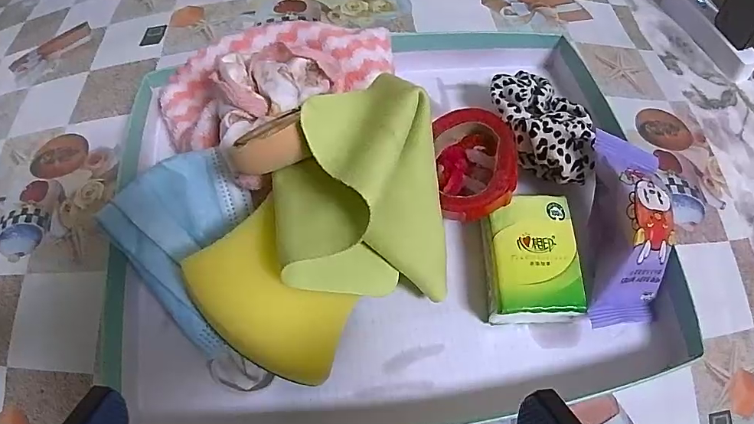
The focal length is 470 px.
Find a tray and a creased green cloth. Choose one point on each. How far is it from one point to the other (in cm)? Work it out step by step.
Tray: pixel (439, 367), depth ≈ 21.3 cm
Creased green cloth: pixel (358, 246), depth ≈ 16.8 cm
Offset in the image plane ≈ 7.1 cm
Depth offset = 21.3 − 16.8 = 4.5 cm
Straight-line distance = √(offset in the image plane² + depth offset²) = √(7.1² + 4.5²) = 8.4 cm
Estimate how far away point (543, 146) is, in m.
0.214
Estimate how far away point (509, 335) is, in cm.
21.6
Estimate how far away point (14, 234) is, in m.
0.273
